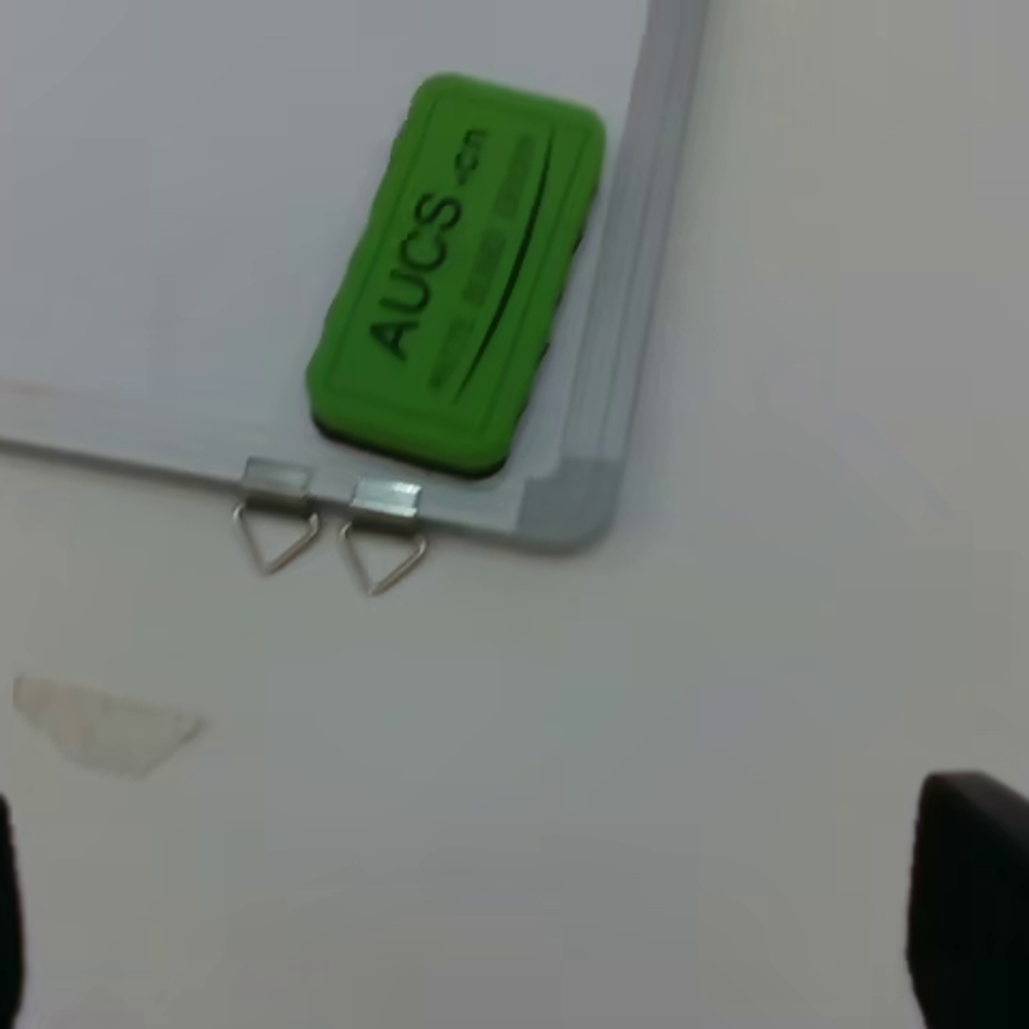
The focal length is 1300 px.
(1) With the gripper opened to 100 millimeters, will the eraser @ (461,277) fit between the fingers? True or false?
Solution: true
